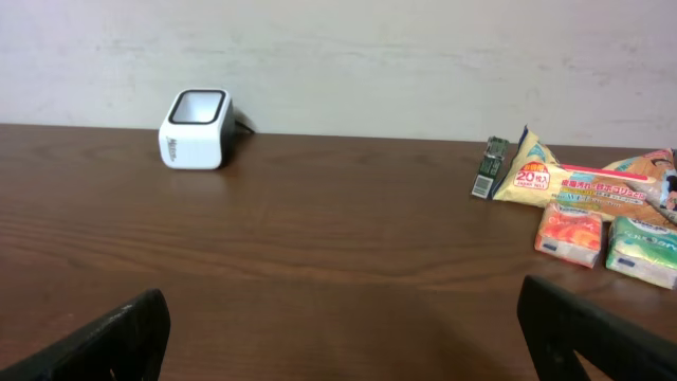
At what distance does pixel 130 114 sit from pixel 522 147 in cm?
63.3

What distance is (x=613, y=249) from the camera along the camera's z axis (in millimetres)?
335

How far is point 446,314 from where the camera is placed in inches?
11.60

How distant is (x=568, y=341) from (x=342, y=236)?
0.309 metres

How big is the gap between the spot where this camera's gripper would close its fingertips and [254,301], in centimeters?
23.1

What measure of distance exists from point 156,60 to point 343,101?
30.8 cm

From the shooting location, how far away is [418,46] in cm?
50.7

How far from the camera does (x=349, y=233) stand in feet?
1.269

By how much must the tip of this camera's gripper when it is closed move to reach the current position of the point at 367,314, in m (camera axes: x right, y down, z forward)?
(0.028, 0.073, 0.199)

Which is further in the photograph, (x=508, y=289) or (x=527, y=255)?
(x=527, y=255)

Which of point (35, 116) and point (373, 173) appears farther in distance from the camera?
point (35, 116)

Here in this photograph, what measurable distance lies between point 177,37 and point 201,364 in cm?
47.8

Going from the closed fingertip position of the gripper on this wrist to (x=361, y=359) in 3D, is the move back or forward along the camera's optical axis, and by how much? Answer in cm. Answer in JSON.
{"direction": "forward", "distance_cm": 16.4}

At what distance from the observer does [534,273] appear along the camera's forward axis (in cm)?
33.6

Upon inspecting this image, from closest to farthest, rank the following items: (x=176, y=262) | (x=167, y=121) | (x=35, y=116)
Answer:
(x=176, y=262) → (x=167, y=121) → (x=35, y=116)

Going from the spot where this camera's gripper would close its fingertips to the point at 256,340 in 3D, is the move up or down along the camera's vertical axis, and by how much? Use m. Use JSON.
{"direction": "down", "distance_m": 0.085}

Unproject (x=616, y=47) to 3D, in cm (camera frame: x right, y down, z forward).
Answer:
(40.9, -20.7, 49.5)

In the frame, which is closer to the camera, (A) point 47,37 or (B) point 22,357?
(B) point 22,357

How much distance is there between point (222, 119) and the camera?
48.2 centimetres

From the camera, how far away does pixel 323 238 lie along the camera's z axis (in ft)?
1.238

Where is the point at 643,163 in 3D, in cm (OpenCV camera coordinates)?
(36.0, -3.0, 39.7)

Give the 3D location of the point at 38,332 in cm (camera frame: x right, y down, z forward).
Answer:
(-23.8, 11.5, 27.3)

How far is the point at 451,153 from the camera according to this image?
1.845 feet

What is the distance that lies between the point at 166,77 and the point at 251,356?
0.483 metres

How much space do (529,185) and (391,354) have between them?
273 mm

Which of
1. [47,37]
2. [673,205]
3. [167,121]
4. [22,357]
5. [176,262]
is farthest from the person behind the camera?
[47,37]

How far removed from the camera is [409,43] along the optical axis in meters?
0.506
